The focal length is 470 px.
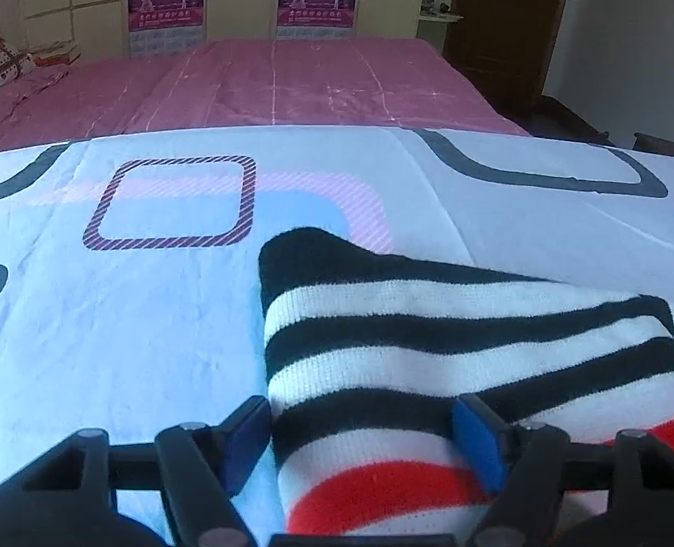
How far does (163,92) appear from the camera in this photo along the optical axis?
1148mm

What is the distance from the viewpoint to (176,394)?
7.31 inches

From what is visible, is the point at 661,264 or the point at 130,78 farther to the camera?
the point at 130,78

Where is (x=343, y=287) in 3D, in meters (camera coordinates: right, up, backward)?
(0.003, -0.005, -0.190)

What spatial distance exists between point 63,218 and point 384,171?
0.781 ft

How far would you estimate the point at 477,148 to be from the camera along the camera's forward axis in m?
0.409

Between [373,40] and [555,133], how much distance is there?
5.317ft

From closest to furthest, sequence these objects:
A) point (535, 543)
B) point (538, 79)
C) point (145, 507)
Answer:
point (535, 543)
point (145, 507)
point (538, 79)

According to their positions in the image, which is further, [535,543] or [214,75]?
[214,75]

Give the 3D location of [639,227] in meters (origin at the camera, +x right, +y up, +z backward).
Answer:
(0.253, 0.042, -0.335)

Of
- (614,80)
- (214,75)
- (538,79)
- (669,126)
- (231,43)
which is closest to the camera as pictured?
(214,75)

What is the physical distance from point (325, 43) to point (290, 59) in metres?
0.288

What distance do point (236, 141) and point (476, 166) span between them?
0.204m

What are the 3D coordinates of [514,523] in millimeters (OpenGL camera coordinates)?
(27, -38, -61)

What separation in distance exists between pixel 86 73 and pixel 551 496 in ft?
6.151

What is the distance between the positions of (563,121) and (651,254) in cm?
302.7

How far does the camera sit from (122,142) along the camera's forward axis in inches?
14.82

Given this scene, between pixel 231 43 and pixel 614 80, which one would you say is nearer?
pixel 231 43

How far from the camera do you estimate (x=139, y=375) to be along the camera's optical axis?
191 millimetres

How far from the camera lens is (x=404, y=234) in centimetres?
29.1

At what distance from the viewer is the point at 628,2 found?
210.0cm

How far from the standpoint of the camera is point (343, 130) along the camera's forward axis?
0.409 meters

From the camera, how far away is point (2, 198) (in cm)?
30.2
